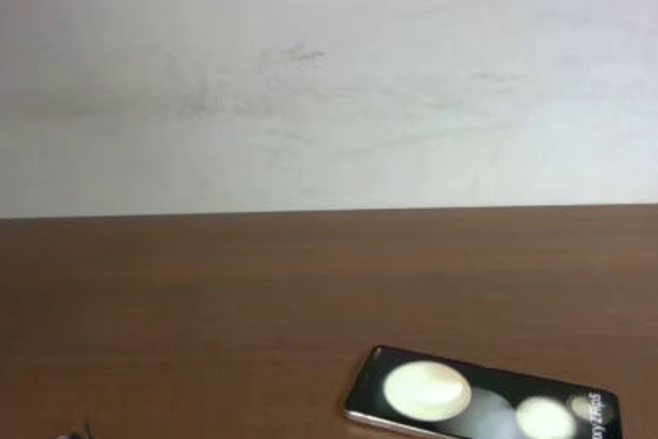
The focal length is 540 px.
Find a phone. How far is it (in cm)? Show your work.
Position in the image: (458, 402)
Endpoints: (355, 382), (621, 436)
Apparent size = sqrt((621 - 355)**2 + (436 - 382)**2) = 271 px
Real size ~ 16.5 cm
Depth = focal length * real size / apparent size = 540 * 16.5 / 271 = 32.9 cm
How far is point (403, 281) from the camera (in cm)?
48.4
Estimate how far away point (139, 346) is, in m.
0.414
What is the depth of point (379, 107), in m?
0.568
